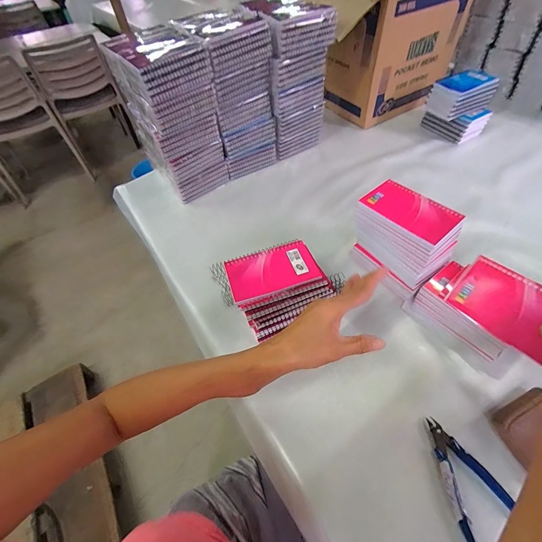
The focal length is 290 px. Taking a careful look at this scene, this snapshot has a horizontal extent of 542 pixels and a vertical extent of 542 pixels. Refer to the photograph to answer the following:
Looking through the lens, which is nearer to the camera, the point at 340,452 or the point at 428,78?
the point at 340,452

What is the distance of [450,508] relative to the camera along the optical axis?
12.71 inches

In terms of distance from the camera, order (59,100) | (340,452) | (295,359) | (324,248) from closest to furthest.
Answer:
(295,359), (340,452), (324,248), (59,100)

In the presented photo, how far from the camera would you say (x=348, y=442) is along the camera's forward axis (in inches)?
14.64

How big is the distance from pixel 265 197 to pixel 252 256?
0.853 feet

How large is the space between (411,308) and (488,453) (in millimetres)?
209

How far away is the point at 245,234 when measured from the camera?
612 mm

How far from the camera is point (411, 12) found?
670mm

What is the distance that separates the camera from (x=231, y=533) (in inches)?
16.08

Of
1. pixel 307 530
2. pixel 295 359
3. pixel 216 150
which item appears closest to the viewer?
pixel 295 359

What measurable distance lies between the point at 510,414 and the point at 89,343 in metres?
1.769

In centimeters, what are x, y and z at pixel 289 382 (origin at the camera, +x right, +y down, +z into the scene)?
(2.7, 16.4, 42.8)

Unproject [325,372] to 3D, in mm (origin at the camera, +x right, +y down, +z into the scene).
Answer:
(82, 153, 434)

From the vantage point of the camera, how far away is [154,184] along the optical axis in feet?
2.453

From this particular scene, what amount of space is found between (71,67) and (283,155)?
7.332 ft

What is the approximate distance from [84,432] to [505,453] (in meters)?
0.485

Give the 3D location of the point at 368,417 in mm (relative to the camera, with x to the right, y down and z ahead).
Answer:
(132, 198, 392)

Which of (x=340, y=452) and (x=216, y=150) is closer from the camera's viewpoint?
(x=340, y=452)

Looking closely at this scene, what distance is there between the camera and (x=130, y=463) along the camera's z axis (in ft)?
3.807

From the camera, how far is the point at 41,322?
1.610 metres

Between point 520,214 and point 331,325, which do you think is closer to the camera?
point 331,325

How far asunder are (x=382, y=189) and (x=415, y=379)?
0.293 m

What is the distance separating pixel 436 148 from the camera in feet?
2.549
